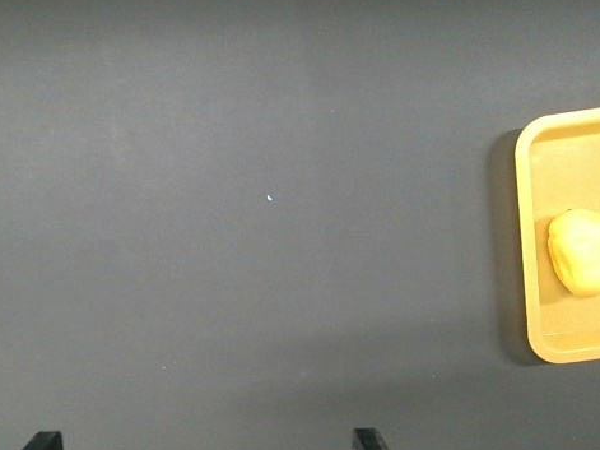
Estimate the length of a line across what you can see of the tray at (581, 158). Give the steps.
Real size ≈ 26.4 cm
Opposite edges: (580, 111), (580, 360)
Size in pixels = 360 - 111 = 249 px
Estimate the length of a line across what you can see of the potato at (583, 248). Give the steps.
Real size ≈ 9.0 cm
Opposite edges: (571, 211), (598, 293)
Size in pixels = √((598 - 571)² + (293 - 211)²) = 86 px
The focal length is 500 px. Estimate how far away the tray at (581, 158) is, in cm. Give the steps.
Depth = focal length · real size / size in pixels = 500 · 26.4 / 249 = 53.0 cm
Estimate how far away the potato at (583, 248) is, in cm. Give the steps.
Depth = focal length · real size / size in pixels = 500 · 9.0 / 86 = 52.3 cm
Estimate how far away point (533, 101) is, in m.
0.527
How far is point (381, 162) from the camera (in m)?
0.538
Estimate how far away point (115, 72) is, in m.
0.532
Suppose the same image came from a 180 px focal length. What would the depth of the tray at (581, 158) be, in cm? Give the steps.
Depth = focal length · real size / size in pixels = 180 · 26.4 / 249 = 19.1 cm
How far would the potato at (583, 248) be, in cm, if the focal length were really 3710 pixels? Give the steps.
Depth = focal length · real size / size in pixels = 3710 · 9.0 / 86 = 388.3 cm
